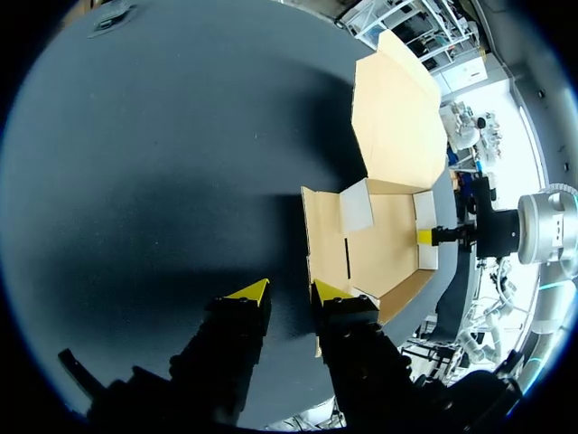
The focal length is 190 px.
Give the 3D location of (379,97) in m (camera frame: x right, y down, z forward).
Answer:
(0.076, -0.098, 0.128)

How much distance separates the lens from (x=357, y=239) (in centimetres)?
19.8

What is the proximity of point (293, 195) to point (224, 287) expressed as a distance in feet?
0.316

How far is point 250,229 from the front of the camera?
5.70 inches

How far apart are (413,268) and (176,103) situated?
383 mm

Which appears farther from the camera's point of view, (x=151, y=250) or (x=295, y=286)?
(x=295, y=286)

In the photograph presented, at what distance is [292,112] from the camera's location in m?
0.178

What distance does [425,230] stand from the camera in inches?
10.11

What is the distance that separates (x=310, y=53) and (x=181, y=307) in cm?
34.0

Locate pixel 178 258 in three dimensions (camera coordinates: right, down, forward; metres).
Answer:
(-0.079, 0.033, 0.116)

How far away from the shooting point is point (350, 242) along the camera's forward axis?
193 mm

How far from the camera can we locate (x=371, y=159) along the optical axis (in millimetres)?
149

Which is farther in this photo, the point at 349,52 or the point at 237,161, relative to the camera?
the point at 349,52

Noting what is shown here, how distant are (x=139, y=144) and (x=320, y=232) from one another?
6.79 inches

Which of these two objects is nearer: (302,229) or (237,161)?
(237,161)

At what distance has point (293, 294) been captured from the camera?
15.6 centimetres

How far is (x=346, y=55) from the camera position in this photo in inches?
10.24

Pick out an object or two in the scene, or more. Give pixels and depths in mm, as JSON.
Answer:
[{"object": "box", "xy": [380, 231], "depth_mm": 222}]
